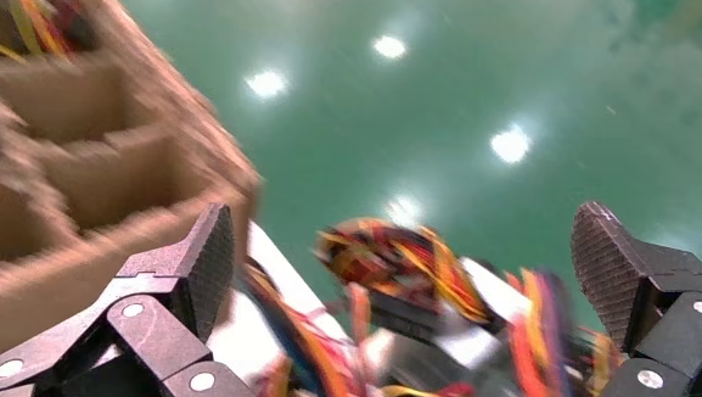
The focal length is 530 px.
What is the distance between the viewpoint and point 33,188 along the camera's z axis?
0.311 metres

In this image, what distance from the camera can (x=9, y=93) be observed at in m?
0.362

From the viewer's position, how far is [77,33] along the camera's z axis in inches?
16.19

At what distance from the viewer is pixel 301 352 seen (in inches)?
10.71

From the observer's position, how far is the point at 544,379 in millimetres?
293

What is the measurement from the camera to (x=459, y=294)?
352 millimetres

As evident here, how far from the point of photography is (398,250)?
36.8 cm
